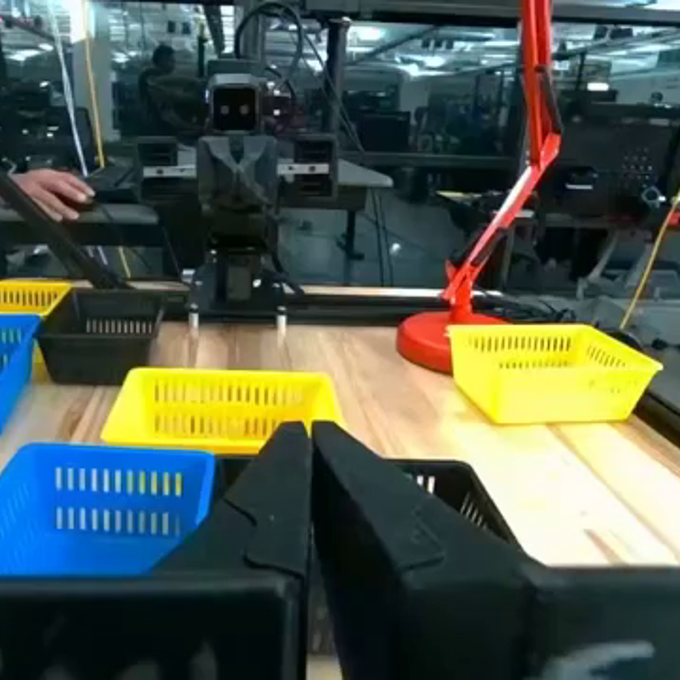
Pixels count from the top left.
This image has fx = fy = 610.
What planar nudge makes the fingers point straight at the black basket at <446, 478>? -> Right: 10.0 centimeters; down: 14.4 centimeters
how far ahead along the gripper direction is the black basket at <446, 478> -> 21.0 centimeters
